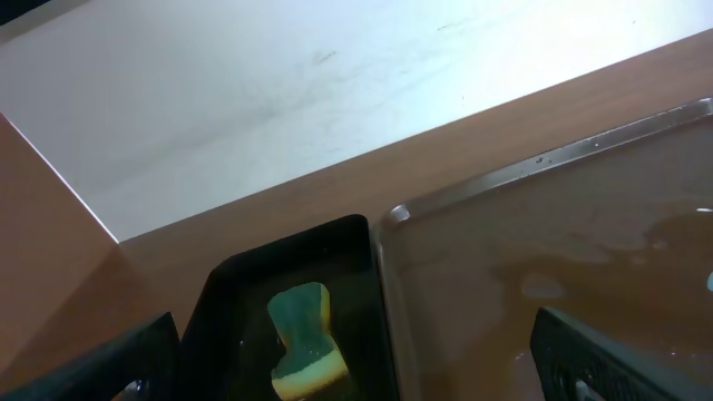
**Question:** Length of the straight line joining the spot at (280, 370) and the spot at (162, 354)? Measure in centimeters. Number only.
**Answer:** 20.9

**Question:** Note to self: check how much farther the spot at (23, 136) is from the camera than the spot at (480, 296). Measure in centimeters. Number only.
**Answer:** 33.8

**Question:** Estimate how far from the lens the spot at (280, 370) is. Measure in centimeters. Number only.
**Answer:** 27.5

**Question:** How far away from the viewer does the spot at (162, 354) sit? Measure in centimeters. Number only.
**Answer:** 8.8

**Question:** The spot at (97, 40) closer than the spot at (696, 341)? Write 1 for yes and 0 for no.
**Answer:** 0

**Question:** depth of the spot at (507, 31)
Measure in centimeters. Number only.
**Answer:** 54.3

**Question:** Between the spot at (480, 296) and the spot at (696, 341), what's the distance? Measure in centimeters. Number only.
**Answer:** 12.9

